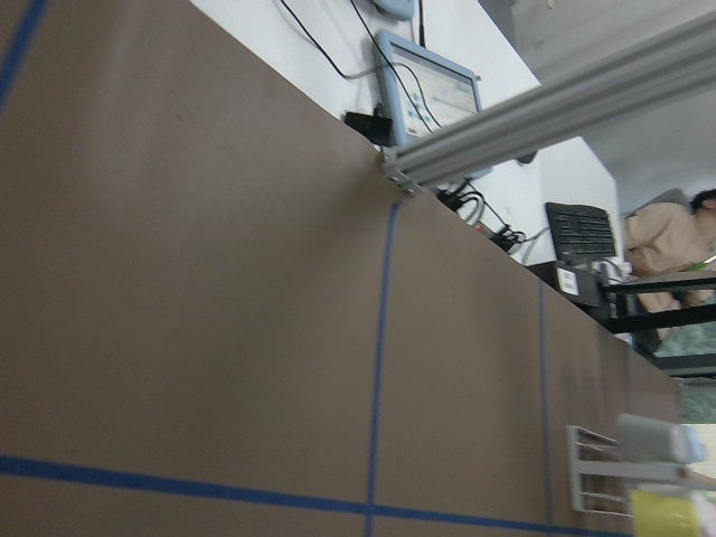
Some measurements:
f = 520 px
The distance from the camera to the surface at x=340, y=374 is 0.532 m.
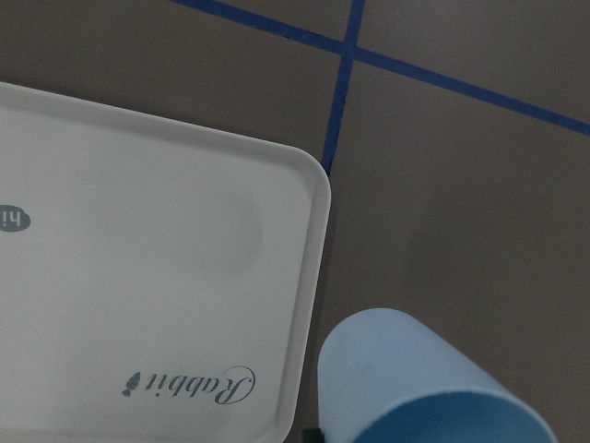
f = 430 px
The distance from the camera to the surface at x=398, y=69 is 0.333 m.
